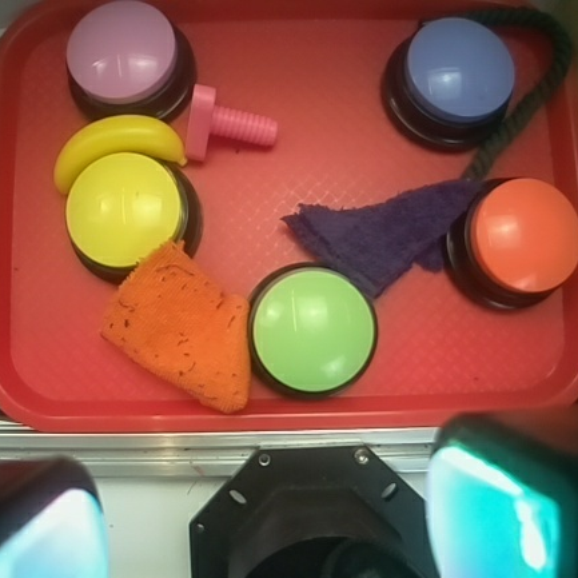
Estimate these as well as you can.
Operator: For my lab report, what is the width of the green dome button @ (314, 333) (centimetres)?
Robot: 7.4 centimetres
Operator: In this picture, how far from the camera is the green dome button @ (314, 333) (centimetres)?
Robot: 25.7 centimetres
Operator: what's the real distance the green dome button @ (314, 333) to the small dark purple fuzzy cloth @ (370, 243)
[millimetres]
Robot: 69 millimetres
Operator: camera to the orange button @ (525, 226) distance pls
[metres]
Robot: 0.259 metres
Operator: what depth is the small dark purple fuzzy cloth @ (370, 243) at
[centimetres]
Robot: 27.5 centimetres
